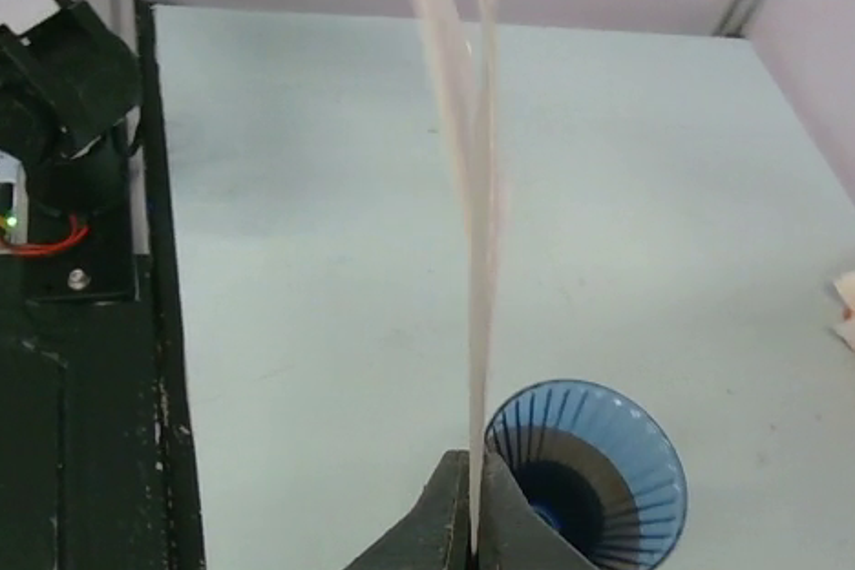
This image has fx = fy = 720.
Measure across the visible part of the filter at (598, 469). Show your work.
Physical span ≈ 9.4 cm
Opposite edges: (520, 392), (674, 545)
Apparent span = √((674 - 520)² + (545 - 392)²) = 217 px
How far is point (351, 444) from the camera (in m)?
0.50
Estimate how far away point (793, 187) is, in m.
0.77
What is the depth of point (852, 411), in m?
0.63
